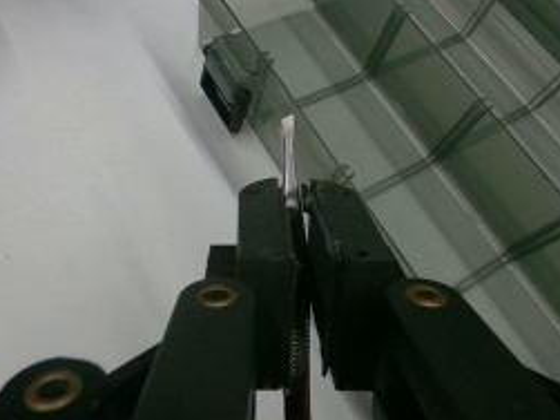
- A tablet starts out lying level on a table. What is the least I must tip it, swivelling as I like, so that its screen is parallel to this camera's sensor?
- roughly 26°
